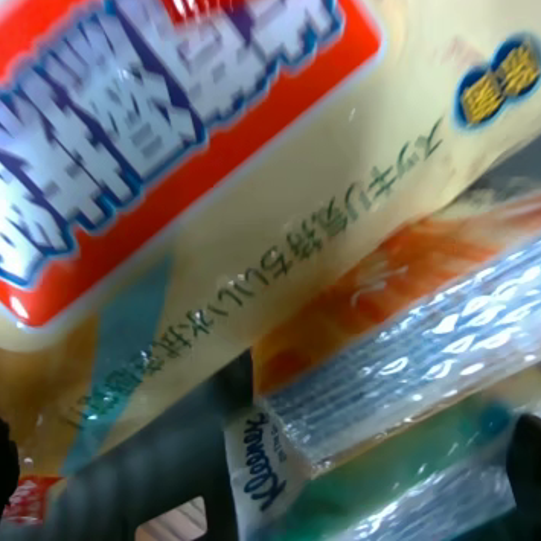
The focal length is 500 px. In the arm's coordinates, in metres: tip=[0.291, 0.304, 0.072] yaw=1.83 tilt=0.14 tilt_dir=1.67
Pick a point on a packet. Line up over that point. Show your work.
Packet: at (107, 177)
Spot straight below the gripper: (253, 411)
Offset right in the picture ≈ -0.025 m
Offset up in the picture ≈ 0.048 m
Picture right, in the arm's axes = (cos(yaw), sin(yaw)) = (cos(1.83), sin(1.83)) = (-0.256, 0.967)
Picture up, in the arm's axes = (-sin(yaw), cos(yaw)) = (-0.967, -0.256)
Move = offset right × picture right + offset up × picture up = -0.025 × (-0.256, 0.967) + 0.048 × (-0.967, -0.256) = (-0.040, -0.036) m
Goal = tip + move = (0.291, 0.304) + (-0.040, -0.036) = (0.251, 0.268) m
Length of the move = √((-0.040)² + (-0.036)²) = 0.054 m
Lined up already (within 0.02 m)? 0.054 ≥ 0.02, so no
